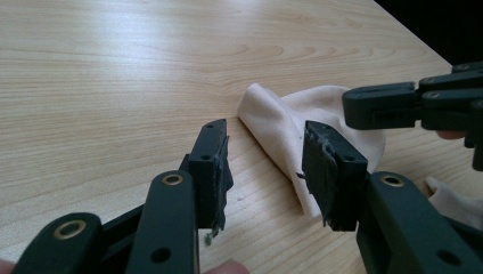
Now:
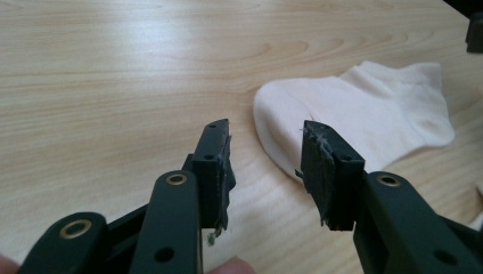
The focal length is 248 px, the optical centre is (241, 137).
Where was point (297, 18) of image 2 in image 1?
[275, 26]
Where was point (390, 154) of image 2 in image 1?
hidden
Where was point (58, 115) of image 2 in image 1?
[39, 89]
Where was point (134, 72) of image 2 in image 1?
[118, 57]
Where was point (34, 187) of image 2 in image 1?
[10, 152]
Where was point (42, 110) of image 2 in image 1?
[22, 82]
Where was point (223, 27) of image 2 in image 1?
[205, 27]
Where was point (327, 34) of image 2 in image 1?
[301, 43]
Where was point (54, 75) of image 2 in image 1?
[36, 53]
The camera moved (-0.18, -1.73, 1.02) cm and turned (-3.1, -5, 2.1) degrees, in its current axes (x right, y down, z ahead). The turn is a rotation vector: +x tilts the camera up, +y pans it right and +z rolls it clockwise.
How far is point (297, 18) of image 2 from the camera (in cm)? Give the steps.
Same point in image 1: (275, 26)
Lens distortion: small
Corrected for the turn = (275, 26) rotated by (3.1, 5, -2.1) degrees = (294, 6)
Disparity in y = 6 - 18 = -12 px
Pixels from centre = 6 - 137 = -131 px
Depth = (focal length * move down - pixels from centre * move ahead) / disparity = (248 * (-1.73) - (-131) * 1.02) / (-12) = (-429.04 - (-133.62)) / (-12) = -295.42 / (-12) = 24.6 cm
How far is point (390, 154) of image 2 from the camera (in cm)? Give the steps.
Same point in image 1: hidden, so can't triangulate
Depth ~ 16.9 cm
